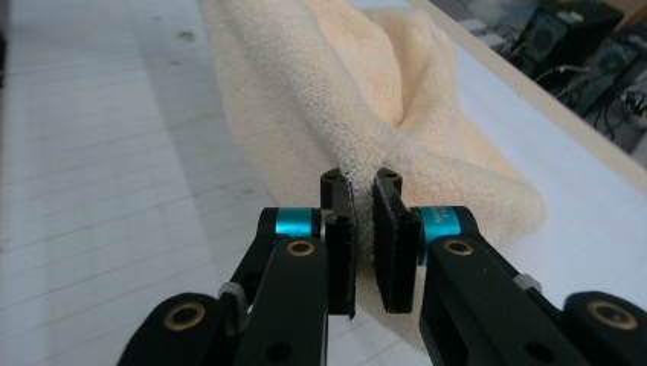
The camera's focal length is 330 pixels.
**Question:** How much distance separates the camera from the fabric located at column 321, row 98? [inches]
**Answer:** 5.6 inches

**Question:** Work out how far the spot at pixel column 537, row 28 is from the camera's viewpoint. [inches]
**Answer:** 57.4 inches

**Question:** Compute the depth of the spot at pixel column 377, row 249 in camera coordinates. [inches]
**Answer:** 3.7 inches

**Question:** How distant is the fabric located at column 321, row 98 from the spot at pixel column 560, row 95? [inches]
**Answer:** 72.1 inches

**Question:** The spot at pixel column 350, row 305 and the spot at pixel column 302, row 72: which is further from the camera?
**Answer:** The spot at pixel column 302, row 72

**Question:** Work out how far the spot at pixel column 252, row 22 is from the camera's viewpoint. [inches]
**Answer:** 6.4 inches

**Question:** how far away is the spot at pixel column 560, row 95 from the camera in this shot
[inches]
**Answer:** 60.9 inches

